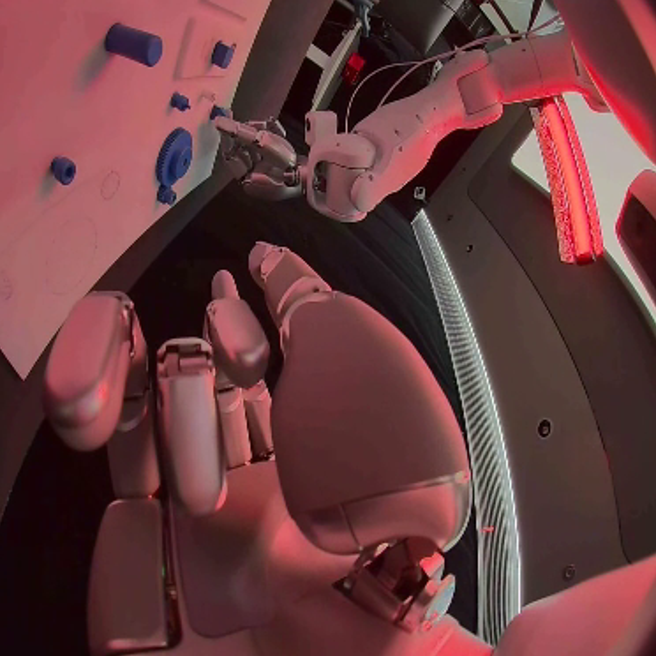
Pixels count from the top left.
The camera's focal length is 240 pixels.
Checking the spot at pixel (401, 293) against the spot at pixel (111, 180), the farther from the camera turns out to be the spot at pixel (401, 293).
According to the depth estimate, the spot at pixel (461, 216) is seven feet from the camera.
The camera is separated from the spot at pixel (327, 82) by four feet.
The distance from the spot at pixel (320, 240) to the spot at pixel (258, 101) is three feet.
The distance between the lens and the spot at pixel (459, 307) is six feet.
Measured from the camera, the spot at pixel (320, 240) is four feet away.
